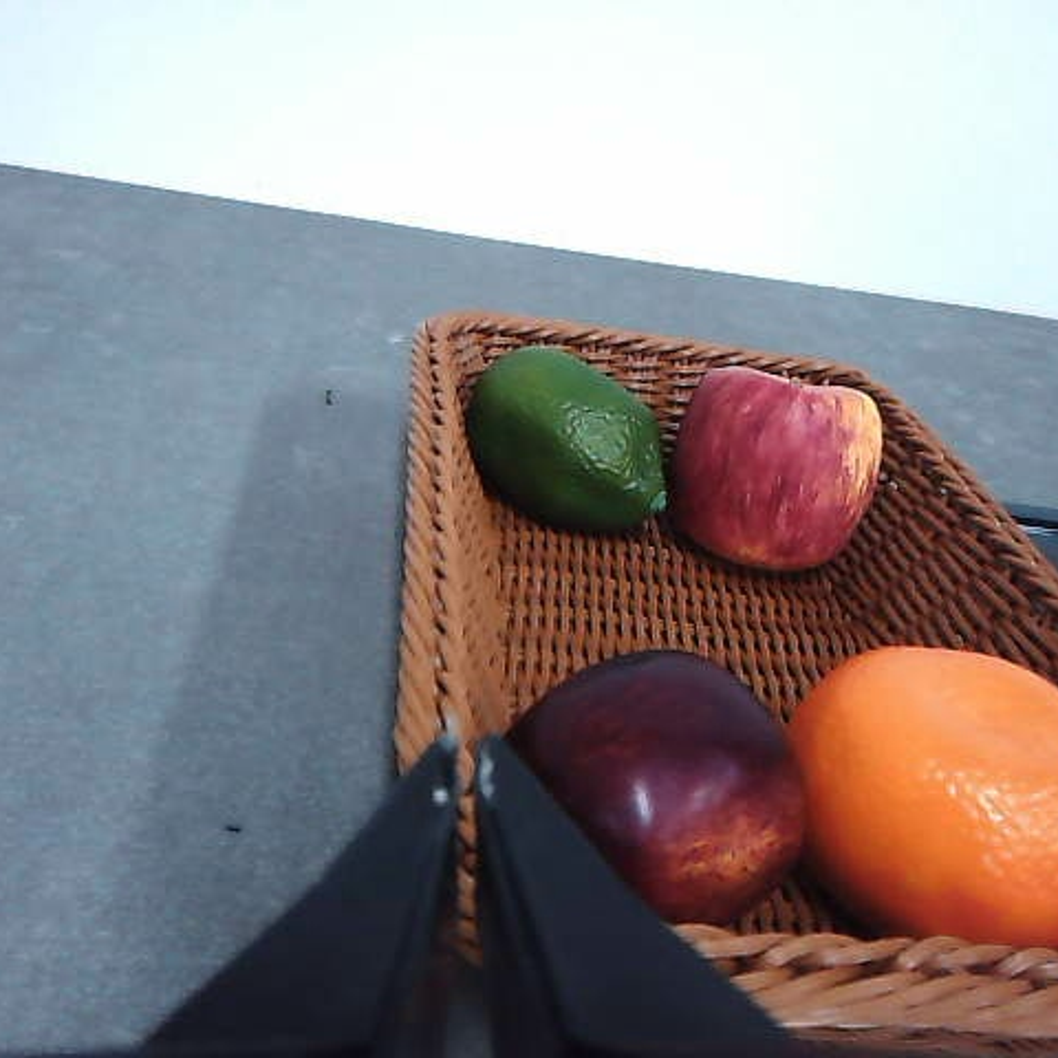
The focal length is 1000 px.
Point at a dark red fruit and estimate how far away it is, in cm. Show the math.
Pixel: (668, 776)
Endpoints: (587, 668), (774, 885)
Apparent size = sqrt((774 - 587)^2 + (885 - 668)^2) = 286 px
Actual size: about 5.8 cm
Depth = focal length * actual size / apparent size = 1000 * 5.8 / 286 = 20.3 cm
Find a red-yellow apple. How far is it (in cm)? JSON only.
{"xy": [776, 463], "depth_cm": 33.4}
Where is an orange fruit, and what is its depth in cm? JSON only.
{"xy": [959, 790], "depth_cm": 21.1}
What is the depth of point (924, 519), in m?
0.35
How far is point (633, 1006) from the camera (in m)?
0.07
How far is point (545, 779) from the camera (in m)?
0.21
